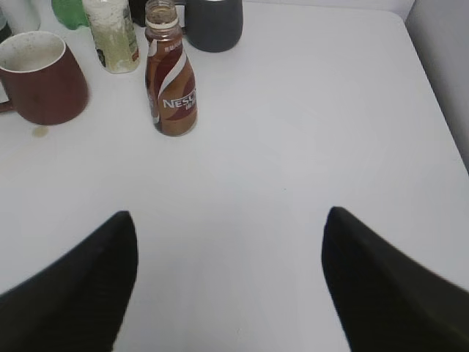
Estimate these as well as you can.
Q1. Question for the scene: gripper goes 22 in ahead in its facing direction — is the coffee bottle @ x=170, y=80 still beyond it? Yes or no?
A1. No.

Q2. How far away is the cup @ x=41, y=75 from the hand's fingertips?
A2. 14.2 in.

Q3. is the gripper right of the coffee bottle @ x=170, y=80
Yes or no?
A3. Yes.

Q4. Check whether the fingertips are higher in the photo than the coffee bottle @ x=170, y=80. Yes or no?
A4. No.

